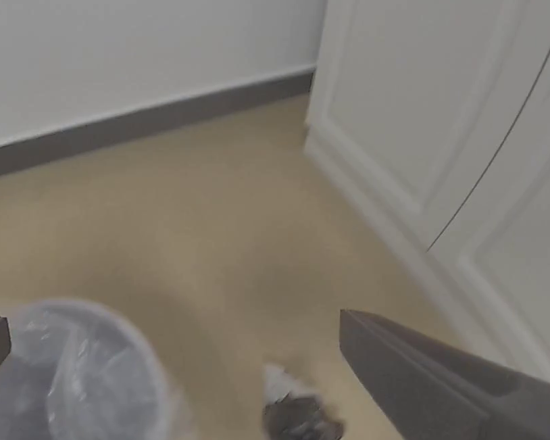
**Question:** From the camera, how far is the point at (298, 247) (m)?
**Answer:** 0.715 m

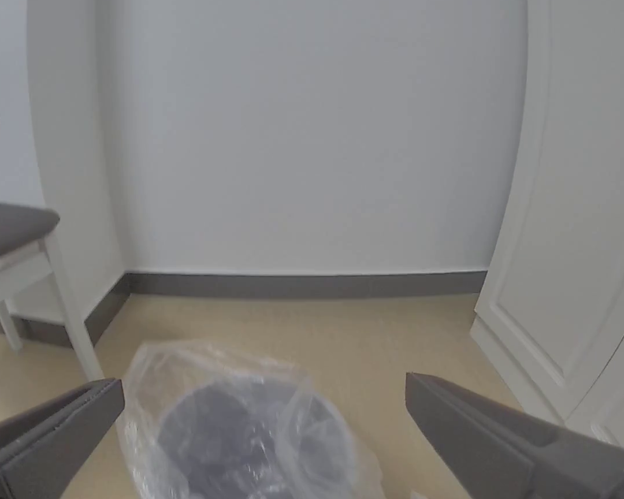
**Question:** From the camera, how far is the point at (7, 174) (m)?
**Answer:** 0.412 m

